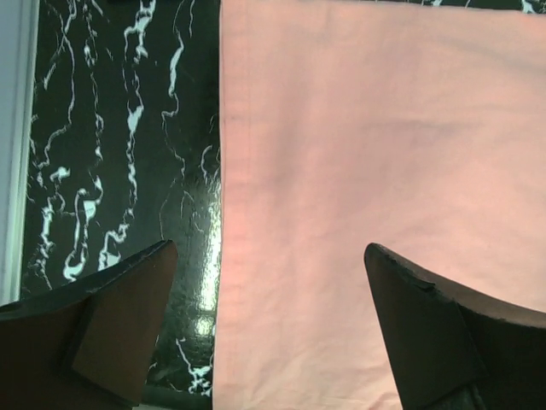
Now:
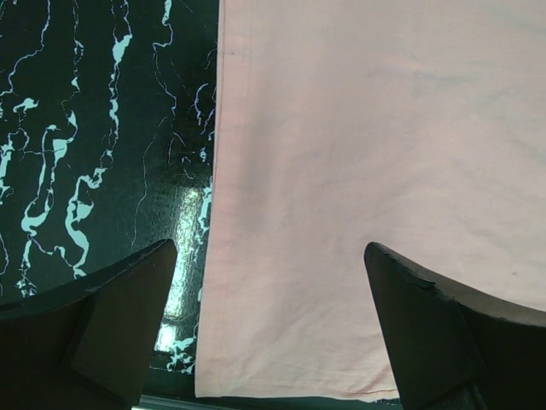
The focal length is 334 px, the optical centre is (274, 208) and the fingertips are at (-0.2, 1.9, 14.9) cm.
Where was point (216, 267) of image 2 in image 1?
[227, 307]
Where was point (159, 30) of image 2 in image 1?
[167, 100]
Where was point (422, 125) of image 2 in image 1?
[421, 174]
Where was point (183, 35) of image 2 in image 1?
[188, 103]
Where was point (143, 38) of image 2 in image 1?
[153, 109]
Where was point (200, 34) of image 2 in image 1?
[202, 102]
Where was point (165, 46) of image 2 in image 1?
[172, 114]
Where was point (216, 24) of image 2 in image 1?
[217, 92]
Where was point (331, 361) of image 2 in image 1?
[331, 389]
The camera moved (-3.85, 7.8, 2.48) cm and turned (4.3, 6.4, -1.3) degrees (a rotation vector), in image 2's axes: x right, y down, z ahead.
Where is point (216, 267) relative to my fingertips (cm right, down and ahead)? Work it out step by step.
Match in image 1: (227, 307)
Lens distortion: small
Corrected for the turn = (227, 307) rotated by (-4.3, -6.4, 1.3) degrees = (184, 336)
Shift in y = 336 − 267 = 69 px
Pixels from centre = 336 − 208 = 128 px
Depth = (focal length × move down − pixels from centre × move ahead) ÷ shift = (334 × 7.8 − 128 × 2.48) ÷ 69 = (2605.2 − 317.44) ÷ 69 = 2287.76 ÷ 69 = 33.2 cm
Right of the camera = (x − centre x) × depth ÷ focal length = (216 − 274) × 33.2 ÷ 334 = -5.8 cm
Down from the camera = (y − centre y) × depth ÷ focal length = (267 − 208) × 33.2 ÷ 334 = 5.9 cm
From the fingertips = (right, down, depth) − fingertips = (-5.8, 5.9, 33.2) − (-0.2, 1.9, 14.9) = (-5.6, 4.0, 18.3) cm
If I closed now, would that point be between the fingertips? no
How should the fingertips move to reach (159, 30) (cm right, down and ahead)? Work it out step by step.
Match in image 1: (167, 100)
Lens distortion: small
Corrected for the turn = (167, 100) rotated by (-4.3, -6.4, 1.3) degrees = (129, 120)
Shift in y = 120 − 30 = 90 px
Pixels from centre = 120 − 208 = -88 px
Depth = (focal length × move down − pixels from centre × move ahead) ÷ shift = (334 × 7.8 − (-88) × 2.48) ÷ 90 = (2605.2 − (-218.24)) ÷ 90 = 2823.44 ÷ 90 = 31.4 cm
Right of the camera ≈ -10.9 cm
Down from the camera ≈ -16.9 cm
From the fingertips = (right, down, depth) − fingertips = (-10.9, -16.9, 31.4) − (-0.2, 1.9, 14.9) = (-10.7, -18.8, 16.5) cm
If I closed now, would that point be between the fingertips? no
